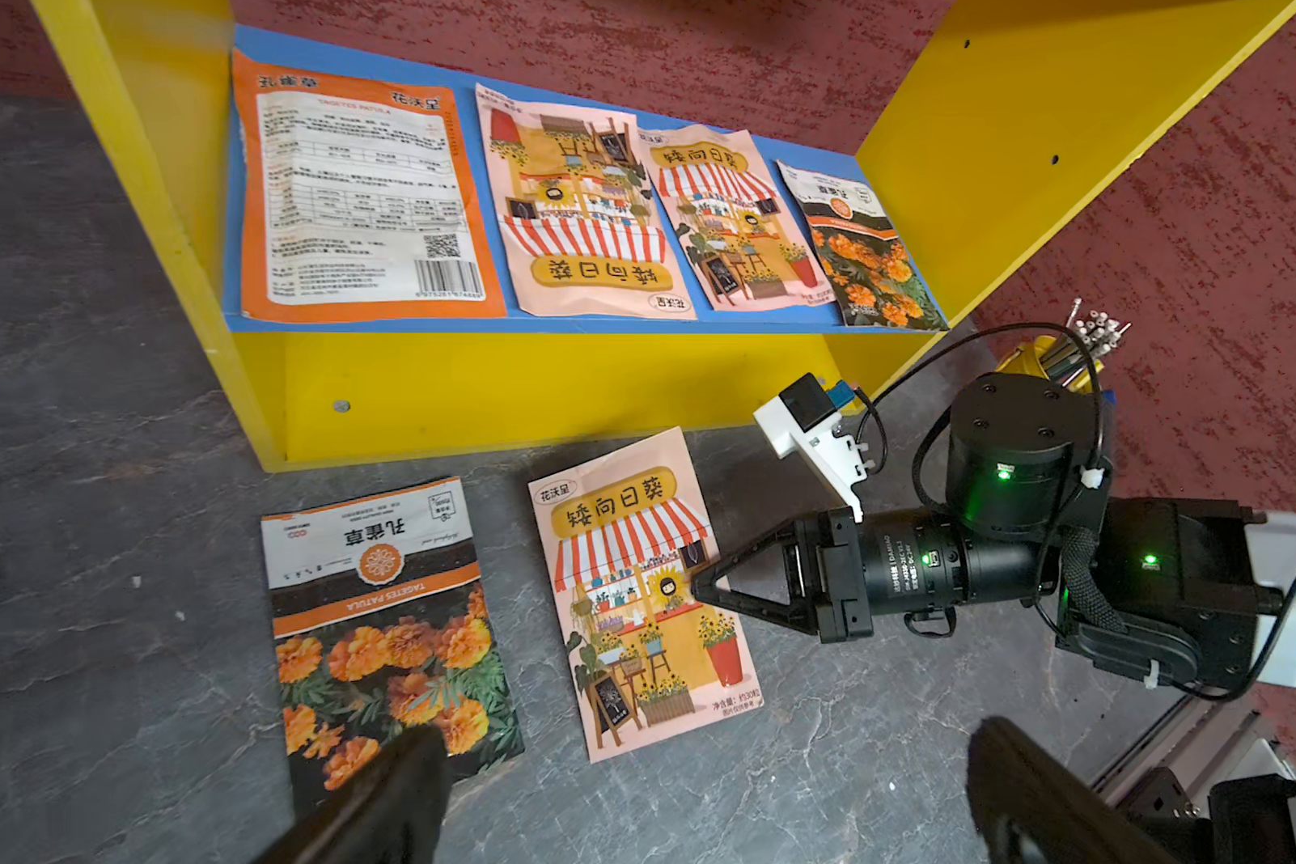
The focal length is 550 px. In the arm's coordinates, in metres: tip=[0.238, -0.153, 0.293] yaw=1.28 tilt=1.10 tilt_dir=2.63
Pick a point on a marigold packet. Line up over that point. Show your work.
Marigold packet: pixel (387, 630)
Where the gripper would land: (512, 803)
Offset right in the image ≈ -0.088 m
Offset up in the image ≈ 0.081 m
Image right, in the arm's axes = (cos(yaw), sin(yaw)) = (cos(1.28), sin(1.28)) = (0.287, 0.958)
Image up, in the arm's axes = (-sin(yaw), cos(yaw)) = (-0.958, 0.287)
Move = offset right × image right + offset up × image up = -0.088 × (0.287, 0.958) + 0.081 × (-0.958, 0.287) = (-0.103, -0.061) m
Goal = tip + move = (0.238, -0.153) + (-0.103, -0.061) = (0.135, -0.214) m
Distance to move = √((-0.103)² + (-0.061)²) = 0.120 m
Lined up before the move (within 0.02 m)? 0.120 ≥ 0.02, so no
